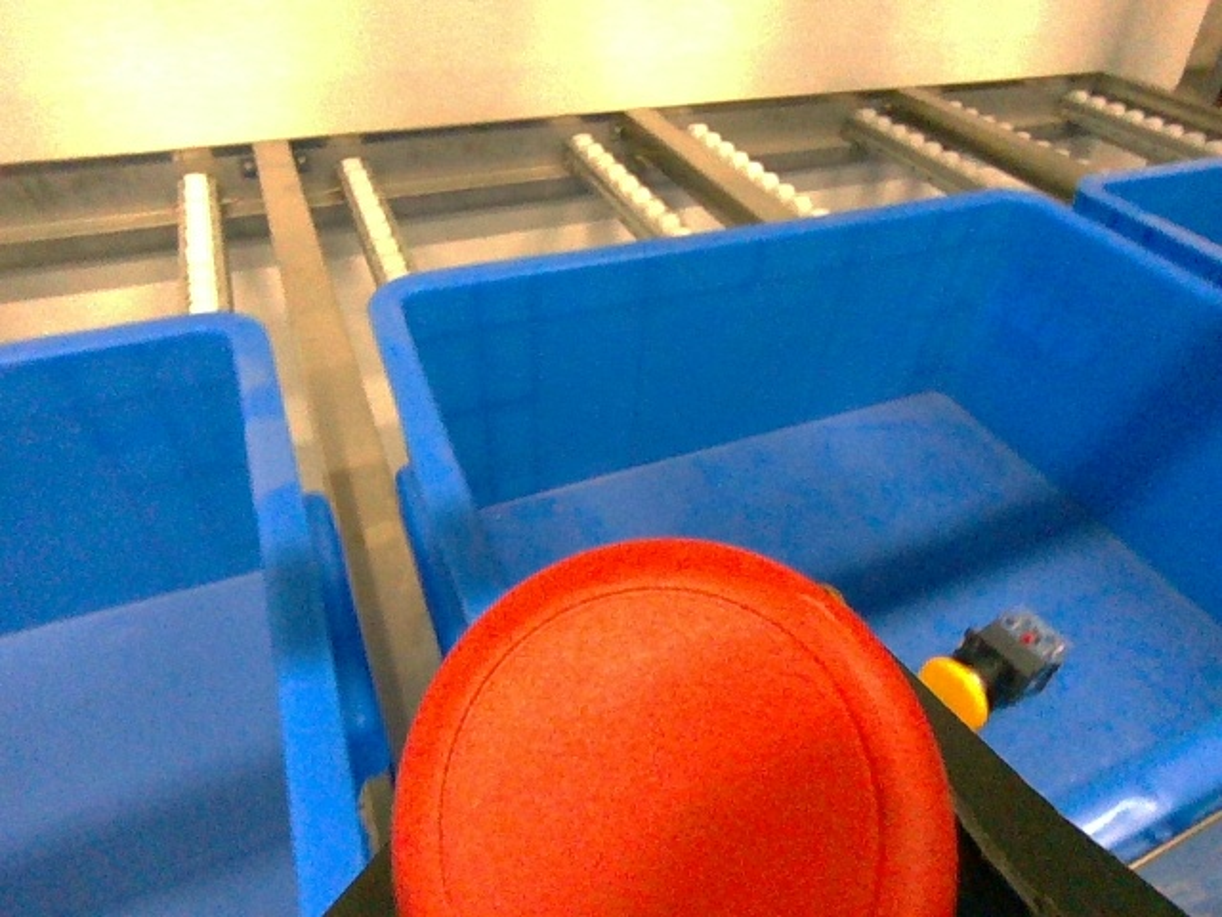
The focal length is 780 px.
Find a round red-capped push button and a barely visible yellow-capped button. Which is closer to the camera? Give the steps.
Round red-capped push button: pixel (673, 730), depth ≈ 6.2 cm
Barely visible yellow-capped button: pixel (957, 686), depth ≈ 37.7 cm
Comparison: 6.2 < 37.7
Closer: round red-capped push button
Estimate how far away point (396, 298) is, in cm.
35.5
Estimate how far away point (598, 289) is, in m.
0.402
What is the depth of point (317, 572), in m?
0.244
